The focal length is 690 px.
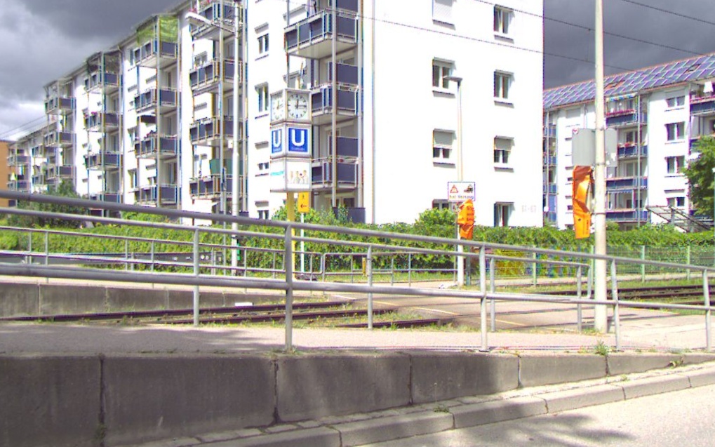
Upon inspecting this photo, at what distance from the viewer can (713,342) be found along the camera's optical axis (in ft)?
27.7

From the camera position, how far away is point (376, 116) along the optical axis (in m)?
26.8

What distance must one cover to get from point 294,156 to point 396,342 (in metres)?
11.4

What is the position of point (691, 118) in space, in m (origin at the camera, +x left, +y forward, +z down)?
(-27.60, 60.99, -8.42)

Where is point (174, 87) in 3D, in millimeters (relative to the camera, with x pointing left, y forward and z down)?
(10910, 40130, -7780)

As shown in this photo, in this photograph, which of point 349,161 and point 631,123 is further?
point 631,123

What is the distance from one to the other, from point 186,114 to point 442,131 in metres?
17.2

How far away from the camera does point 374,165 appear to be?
26942mm

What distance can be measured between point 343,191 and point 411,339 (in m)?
22.6

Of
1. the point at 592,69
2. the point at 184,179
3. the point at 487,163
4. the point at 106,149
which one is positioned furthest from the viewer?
the point at 106,149

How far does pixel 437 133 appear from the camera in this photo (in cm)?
2893

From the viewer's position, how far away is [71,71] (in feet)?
184

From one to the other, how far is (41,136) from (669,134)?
177ft

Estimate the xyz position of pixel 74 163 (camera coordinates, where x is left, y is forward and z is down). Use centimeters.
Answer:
(2390, 5604, -484)

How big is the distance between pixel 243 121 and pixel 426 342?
2957cm

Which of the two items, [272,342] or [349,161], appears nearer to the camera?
[272,342]

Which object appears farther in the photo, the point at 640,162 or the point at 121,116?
the point at 640,162

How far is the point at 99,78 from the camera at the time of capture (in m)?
46.9

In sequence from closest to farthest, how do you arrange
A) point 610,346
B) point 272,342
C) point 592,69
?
point 272,342 → point 610,346 → point 592,69

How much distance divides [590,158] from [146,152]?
36.2 m

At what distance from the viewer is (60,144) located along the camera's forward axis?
58.8 meters

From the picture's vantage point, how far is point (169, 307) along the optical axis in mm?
12102

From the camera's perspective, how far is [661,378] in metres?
6.76
